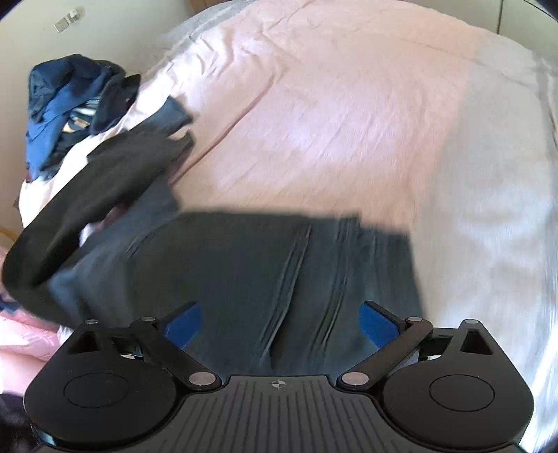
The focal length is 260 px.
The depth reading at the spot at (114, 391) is 4.4 cm.
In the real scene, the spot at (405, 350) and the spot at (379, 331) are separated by 3.3 cm, point to point.
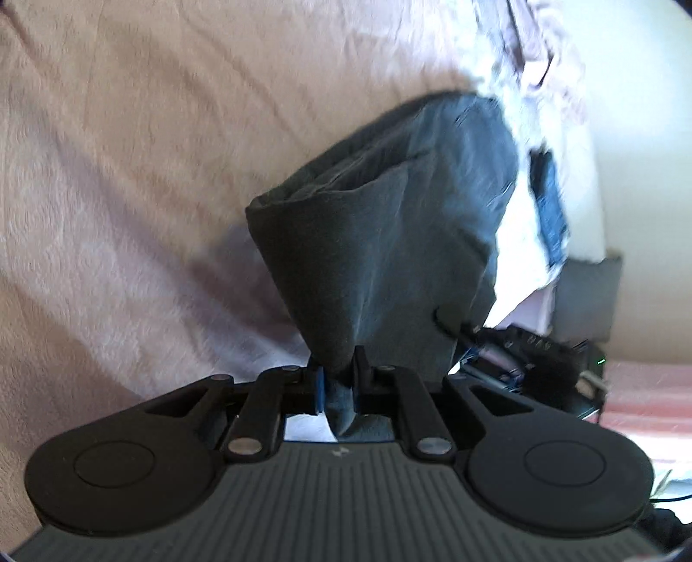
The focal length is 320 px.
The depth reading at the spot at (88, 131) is 11.9 cm.
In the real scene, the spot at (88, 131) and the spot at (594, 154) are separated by 146.3 cm, point to point.
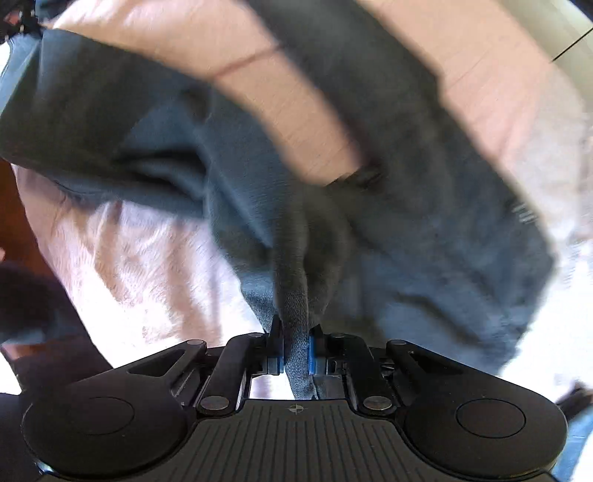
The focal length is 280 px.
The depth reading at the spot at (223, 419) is 5.4 cm.
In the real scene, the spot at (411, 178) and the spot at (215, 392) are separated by 21.2 cm, point to point.
